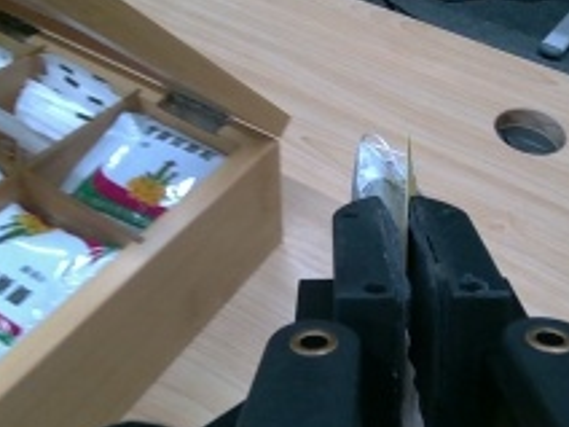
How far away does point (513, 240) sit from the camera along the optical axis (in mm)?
327

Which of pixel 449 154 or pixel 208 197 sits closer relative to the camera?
pixel 208 197

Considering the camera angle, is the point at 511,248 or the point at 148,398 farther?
the point at 511,248

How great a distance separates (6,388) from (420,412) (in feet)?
0.525

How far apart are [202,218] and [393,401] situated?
18.4 cm

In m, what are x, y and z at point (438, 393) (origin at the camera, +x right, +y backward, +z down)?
(0.020, -0.075, 0.023)

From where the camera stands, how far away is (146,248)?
234 mm

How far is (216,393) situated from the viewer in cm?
27.1

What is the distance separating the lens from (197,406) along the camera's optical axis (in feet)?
0.878

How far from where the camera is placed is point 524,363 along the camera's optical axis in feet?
0.201

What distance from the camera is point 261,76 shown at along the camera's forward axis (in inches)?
17.11

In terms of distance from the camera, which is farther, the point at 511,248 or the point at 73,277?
the point at 511,248

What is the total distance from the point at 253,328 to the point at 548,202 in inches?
7.71

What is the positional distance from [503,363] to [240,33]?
0.443 metres

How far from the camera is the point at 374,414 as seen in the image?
74mm

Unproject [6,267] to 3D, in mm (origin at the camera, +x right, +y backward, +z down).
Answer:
(-105, -236, 20)

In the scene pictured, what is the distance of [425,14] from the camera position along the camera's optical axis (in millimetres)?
1777

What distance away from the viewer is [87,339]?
22.0 cm

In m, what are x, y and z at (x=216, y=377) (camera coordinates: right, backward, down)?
(-0.031, -0.276, 0.076)

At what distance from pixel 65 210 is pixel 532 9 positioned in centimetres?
190.7

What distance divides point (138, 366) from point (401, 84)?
277 millimetres

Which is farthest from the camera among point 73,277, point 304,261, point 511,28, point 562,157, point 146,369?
point 511,28

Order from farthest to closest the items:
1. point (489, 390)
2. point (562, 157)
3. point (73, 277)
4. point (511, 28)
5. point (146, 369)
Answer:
point (511, 28)
point (562, 157)
point (146, 369)
point (73, 277)
point (489, 390)
